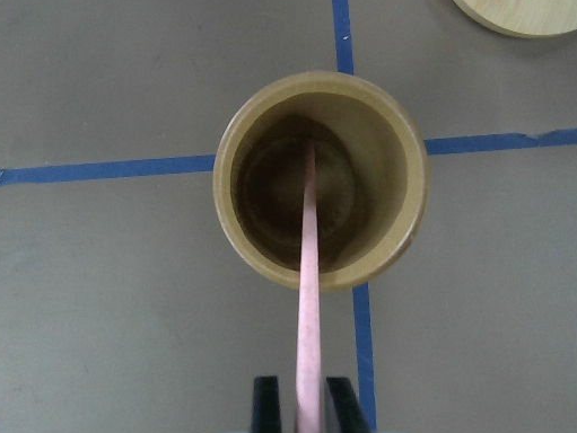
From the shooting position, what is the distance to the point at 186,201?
320mm

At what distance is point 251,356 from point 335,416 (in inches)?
7.60

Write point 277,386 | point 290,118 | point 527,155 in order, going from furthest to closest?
point 527,155, point 290,118, point 277,386

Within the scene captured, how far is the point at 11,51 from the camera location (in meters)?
0.31

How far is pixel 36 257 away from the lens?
1.037ft

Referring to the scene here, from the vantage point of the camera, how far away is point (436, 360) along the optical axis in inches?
13.00

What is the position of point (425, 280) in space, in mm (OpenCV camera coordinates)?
(84, 39, 329)

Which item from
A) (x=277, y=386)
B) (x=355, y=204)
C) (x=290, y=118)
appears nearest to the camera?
(x=277, y=386)

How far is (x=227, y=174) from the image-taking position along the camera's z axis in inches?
7.89

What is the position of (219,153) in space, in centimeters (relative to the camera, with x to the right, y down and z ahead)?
(-2.6, -2.4, 19.8)

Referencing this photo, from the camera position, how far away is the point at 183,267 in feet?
1.05

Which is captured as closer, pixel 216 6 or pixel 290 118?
pixel 290 118

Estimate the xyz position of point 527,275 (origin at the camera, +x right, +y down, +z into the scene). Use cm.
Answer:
(14.8, 3.7, 33.2)

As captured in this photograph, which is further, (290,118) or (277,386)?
(290,118)

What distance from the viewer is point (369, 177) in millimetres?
275

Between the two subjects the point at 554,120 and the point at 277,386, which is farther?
the point at 554,120

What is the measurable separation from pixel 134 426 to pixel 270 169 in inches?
7.11

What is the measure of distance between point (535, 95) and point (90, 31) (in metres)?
0.28

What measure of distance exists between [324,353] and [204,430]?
89 mm

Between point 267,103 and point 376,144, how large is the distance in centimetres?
6.3

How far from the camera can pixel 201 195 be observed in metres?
0.32

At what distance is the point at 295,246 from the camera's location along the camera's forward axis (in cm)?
30.6
